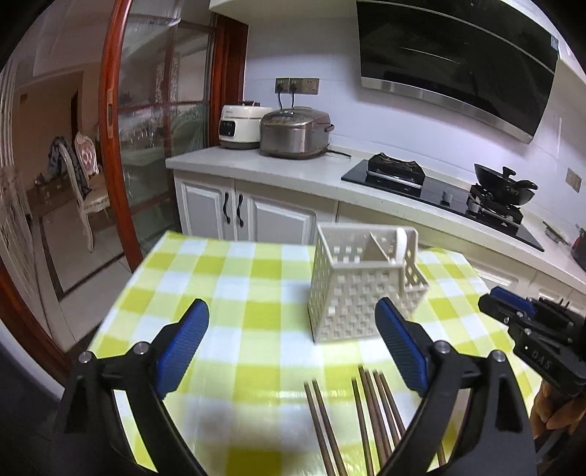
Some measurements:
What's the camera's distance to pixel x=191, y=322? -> 3.6 inches or so.
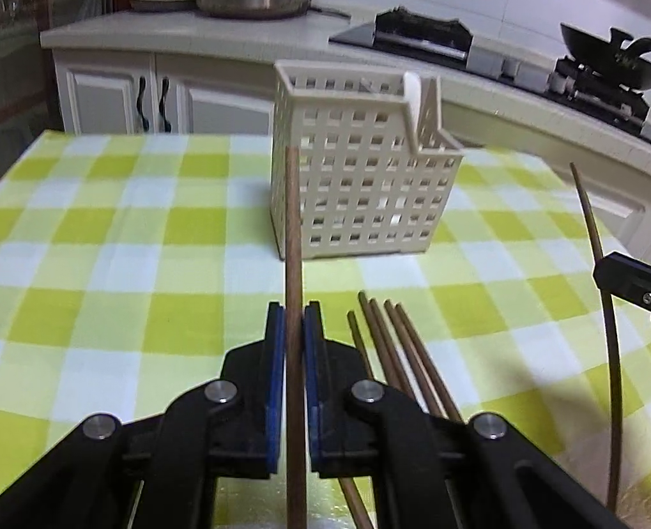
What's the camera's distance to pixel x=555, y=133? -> 21.9 inches or so.
